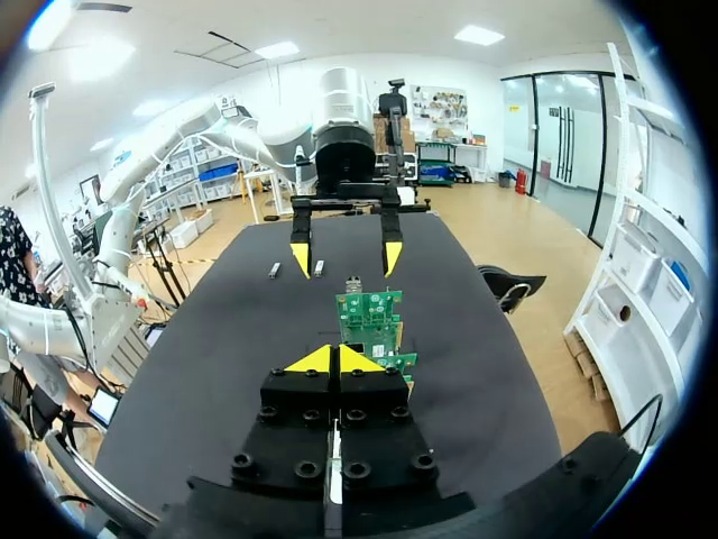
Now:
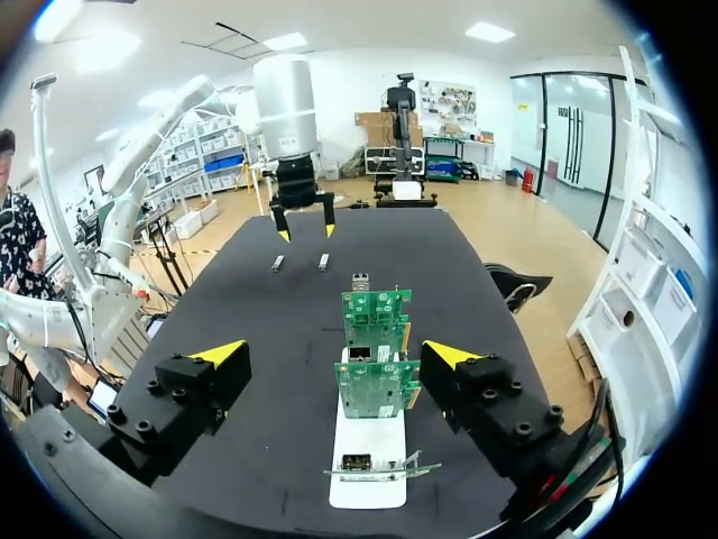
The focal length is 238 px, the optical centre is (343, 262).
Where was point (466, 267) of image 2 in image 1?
[459, 270]
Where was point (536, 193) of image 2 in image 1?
[530, 194]
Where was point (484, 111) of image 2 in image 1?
[475, 114]
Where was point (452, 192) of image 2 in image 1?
[445, 196]
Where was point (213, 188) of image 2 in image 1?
[208, 197]
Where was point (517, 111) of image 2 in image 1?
[509, 113]
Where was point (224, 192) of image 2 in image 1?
[219, 201]
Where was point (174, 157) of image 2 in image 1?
[169, 167]
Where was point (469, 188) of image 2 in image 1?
[462, 191]
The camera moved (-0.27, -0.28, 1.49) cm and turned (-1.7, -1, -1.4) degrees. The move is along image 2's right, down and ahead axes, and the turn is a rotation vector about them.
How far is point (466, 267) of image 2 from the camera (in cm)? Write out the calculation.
In image 1: (459, 270)
Lens distortion: too large to triangulate
Depth by eye ≈ 46.0 cm
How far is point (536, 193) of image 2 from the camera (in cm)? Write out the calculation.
In image 1: (530, 194)
Lens distortion: too large to triangulate
Depth by eye ≈ 301.1 cm
